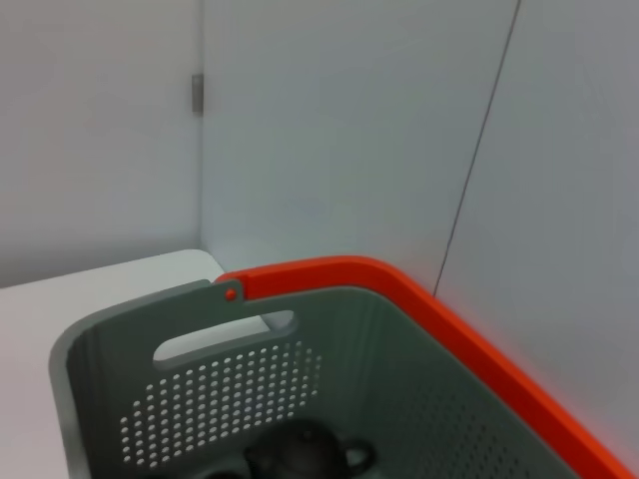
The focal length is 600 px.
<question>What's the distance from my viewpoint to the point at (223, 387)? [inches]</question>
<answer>approx. 18.6 inches</answer>
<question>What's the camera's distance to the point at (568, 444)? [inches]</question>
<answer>approx. 14.2 inches</answer>
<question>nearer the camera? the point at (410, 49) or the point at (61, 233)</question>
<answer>the point at (410, 49)</answer>
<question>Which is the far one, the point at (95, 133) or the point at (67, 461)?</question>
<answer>the point at (95, 133)</answer>
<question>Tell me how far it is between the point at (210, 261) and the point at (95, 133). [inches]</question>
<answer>approx. 8.2 inches</answer>
